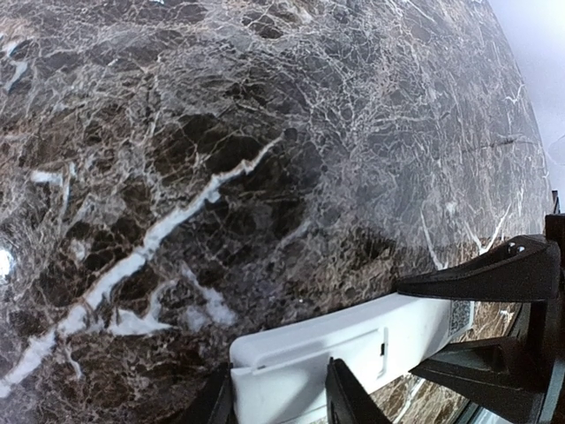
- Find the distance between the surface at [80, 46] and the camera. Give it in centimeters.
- 8.1 cm
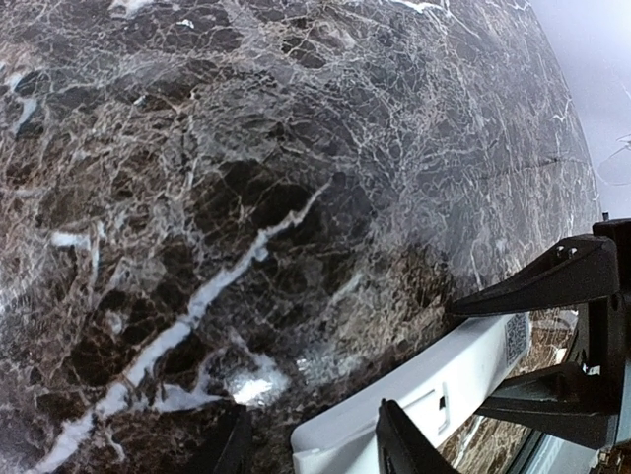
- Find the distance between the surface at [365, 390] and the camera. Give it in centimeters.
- 11.7 cm
